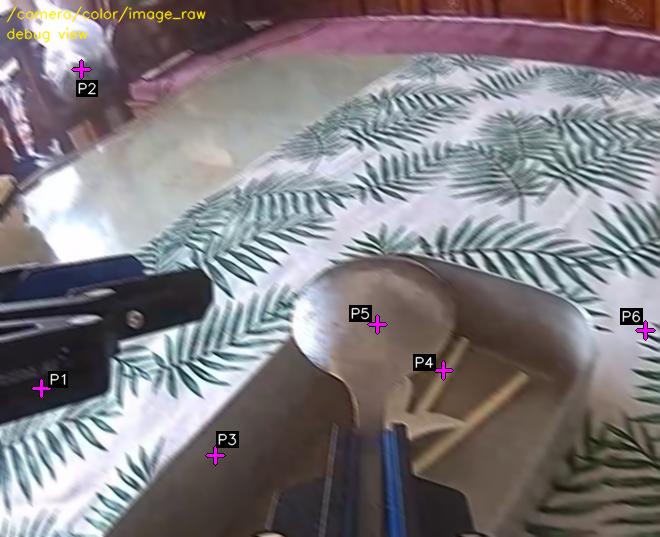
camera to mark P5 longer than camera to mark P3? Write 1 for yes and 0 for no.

0

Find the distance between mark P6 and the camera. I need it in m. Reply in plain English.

The distance from the camera to mark P6 is 0.251 metres.

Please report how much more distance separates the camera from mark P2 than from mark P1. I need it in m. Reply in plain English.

Compared with mark P1, mark P2 is farther from the lens by 1.492 metres.

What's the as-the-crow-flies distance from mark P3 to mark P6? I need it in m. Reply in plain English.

The distance separating mark P3 and mark P6 is roughly 0.224 metres.

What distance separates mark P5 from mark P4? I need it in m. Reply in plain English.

Between mark P5 and mark P4, the distance is 0.136 metres.

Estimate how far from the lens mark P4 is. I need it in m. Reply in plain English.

Measured from the camera, mark P4 is 0.263 metres away.

